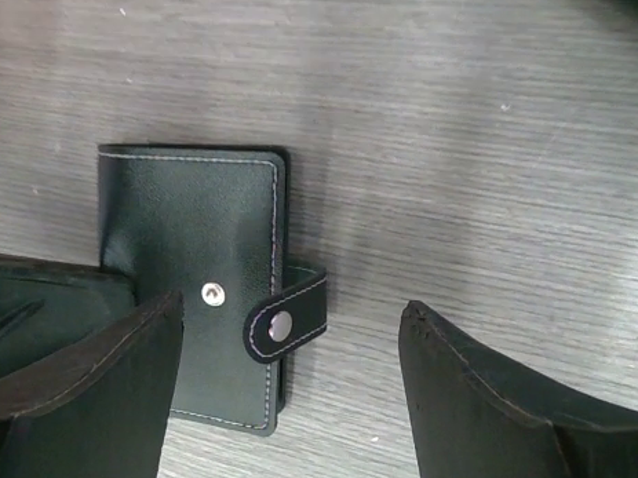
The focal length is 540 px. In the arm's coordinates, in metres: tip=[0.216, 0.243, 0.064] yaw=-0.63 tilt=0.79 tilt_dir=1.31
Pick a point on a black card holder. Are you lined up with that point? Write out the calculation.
Black card holder: pixel (193, 218)
Where the gripper would land if it went straight down: (334, 278)
Error right in the picture ≈ -0.047 m
Error up in the picture ≈ 0.020 m
Picture right, in the arm's axes = (cos(yaw), sin(yaw)) = (cos(-0.63), sin(-0.63)) = (0.808, -0.589)
Picture up, in the arm's axes = (-sin(yaw), cos(yaw)) = (0.589, 0.808)
Move = error right × picture right + error up × picture up = -0.047 × (0.808, -0.589) + 0.020 × (0.589, 0.808) = (-0.026, 0.044) m
New position = tip + move = (0.216, 0.243) + (-0.026, 0.044) = (0.190, 0.287) m
Distance to move = √((-0.026)² + 0.044²) = 0.051 m
Lined up (within 0.02 m)? 0.051 ≥ 0.02, so no
